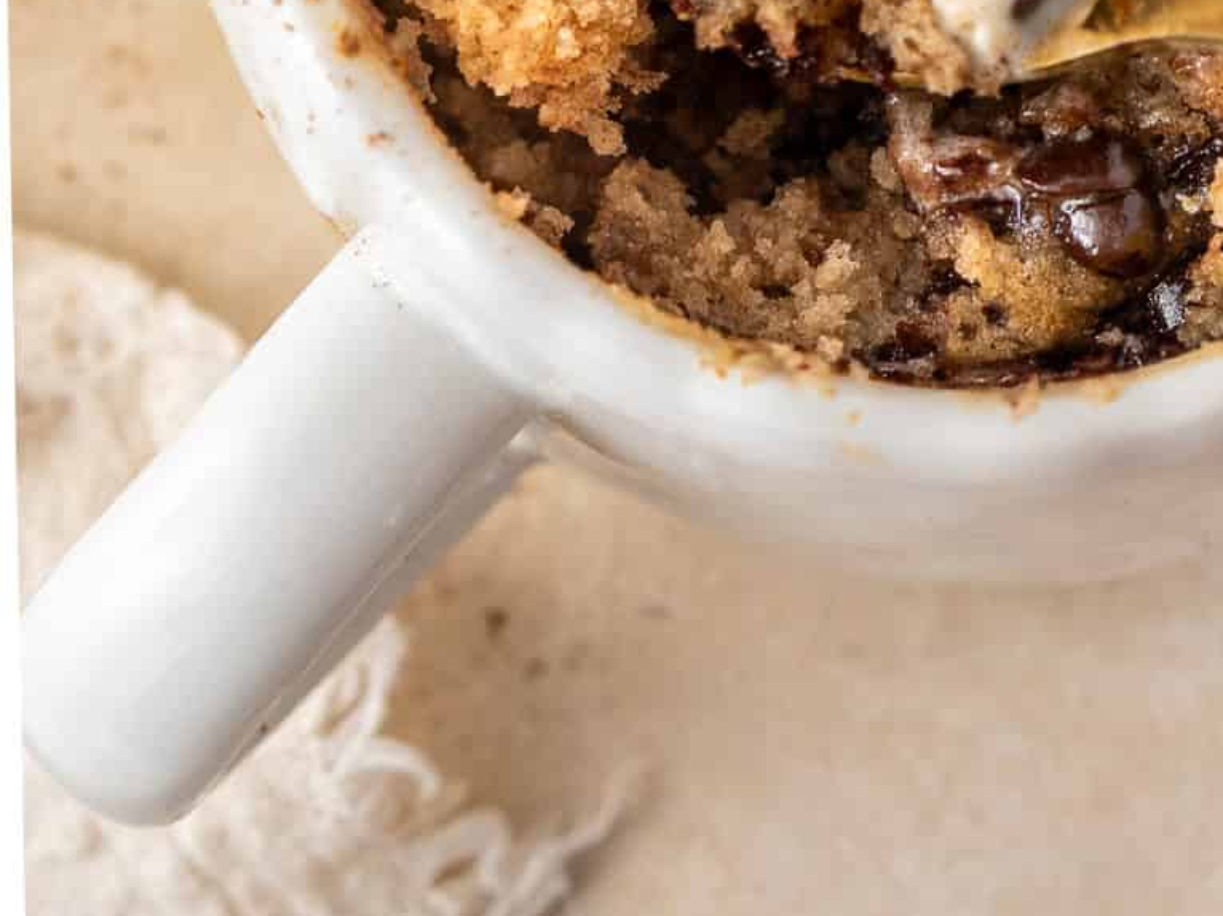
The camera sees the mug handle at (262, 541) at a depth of 26 cm.
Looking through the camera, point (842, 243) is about 27 cm away.
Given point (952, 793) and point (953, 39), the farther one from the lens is point (952, 793).
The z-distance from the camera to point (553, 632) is 33 cm.
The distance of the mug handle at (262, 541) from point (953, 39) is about 5 cm.
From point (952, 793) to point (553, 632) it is 3 cm.
